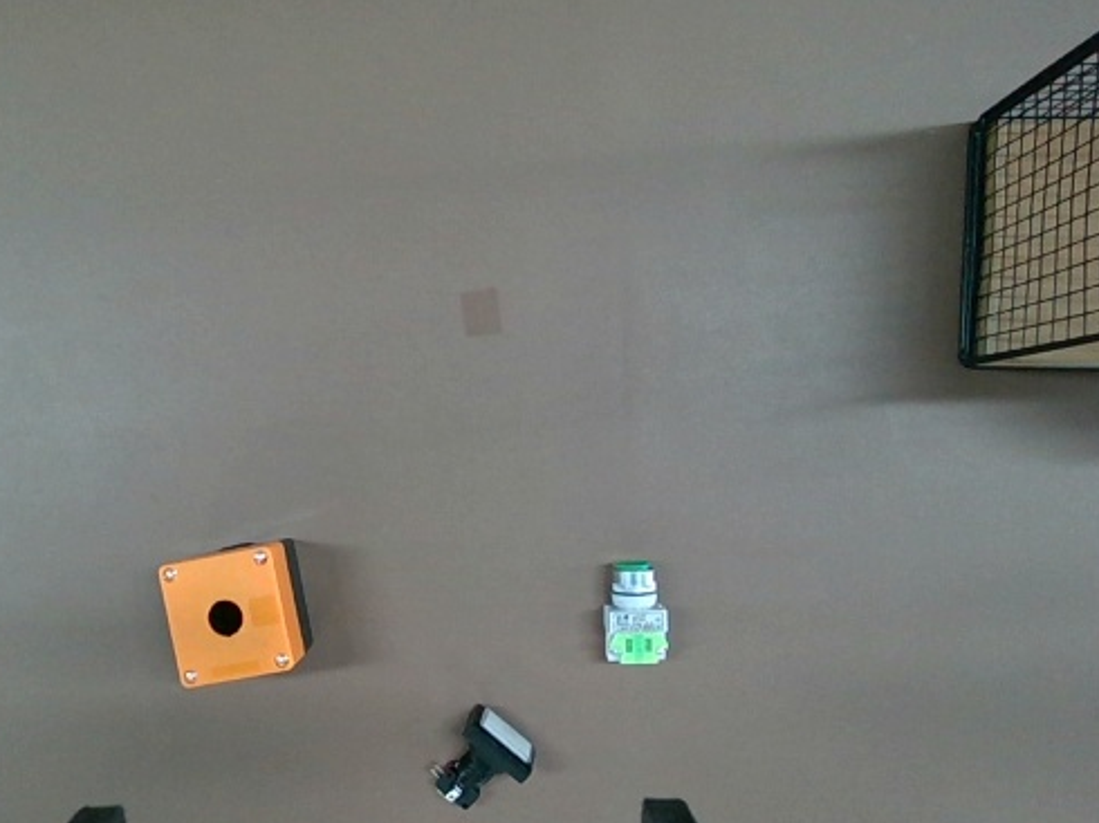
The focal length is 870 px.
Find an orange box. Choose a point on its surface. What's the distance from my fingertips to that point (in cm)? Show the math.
Where the fingertips would meet: at (389, 822), depth ≈ 16.4 cm
Orange box: at (236, 602), depth ≈ 52.7 cm
Forward = object depth − fingertip depth = 52.7 − 16.4 = 36.3 cm
Right of the fingertips ≈ -11.6 cm
Down from the fingertips ≈ 0.3 cm
Straight-line distance = √(forward² + right² + down²) = √(36.3² + (-11.6)² + 0.3²) = 38.1 cm
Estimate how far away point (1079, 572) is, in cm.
56.1
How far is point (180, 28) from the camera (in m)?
0.571
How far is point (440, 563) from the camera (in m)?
0.582
